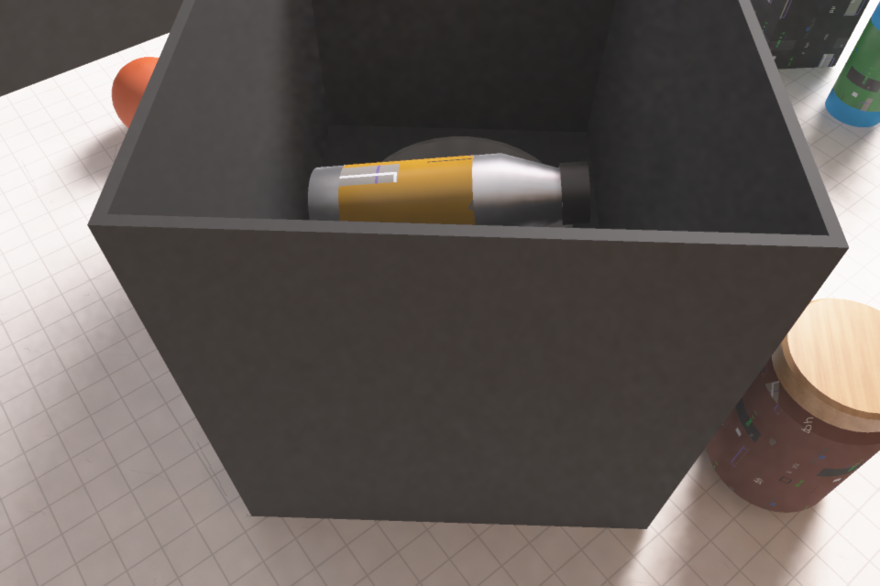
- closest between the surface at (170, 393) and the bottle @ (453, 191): the bottle @ (453, 191)
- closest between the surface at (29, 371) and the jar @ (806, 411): the jar @ (806, 411)
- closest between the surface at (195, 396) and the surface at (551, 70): the surface at (195, 396)
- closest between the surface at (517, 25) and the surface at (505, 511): the surface at (505, 511)
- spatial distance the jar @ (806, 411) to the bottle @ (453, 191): 18.0 centimeters
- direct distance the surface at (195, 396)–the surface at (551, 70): 34.3 centimeters
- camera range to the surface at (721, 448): 36.7 centimeters
